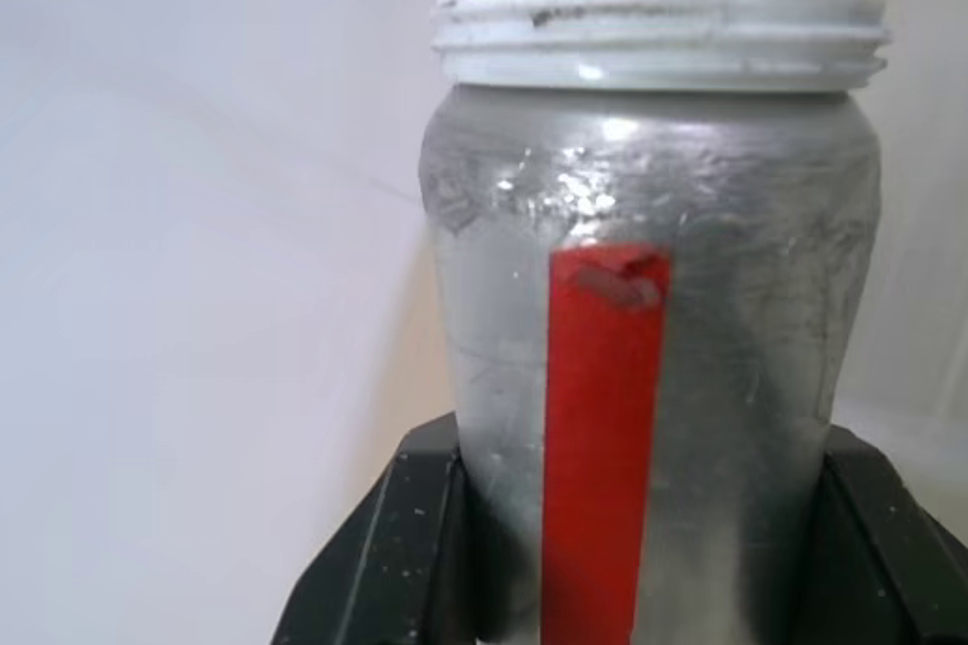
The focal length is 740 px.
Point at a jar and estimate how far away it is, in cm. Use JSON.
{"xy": [647, 445], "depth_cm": 6.3}
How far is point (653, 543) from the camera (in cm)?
6.8
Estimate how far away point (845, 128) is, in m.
0.06
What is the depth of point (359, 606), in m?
0.06
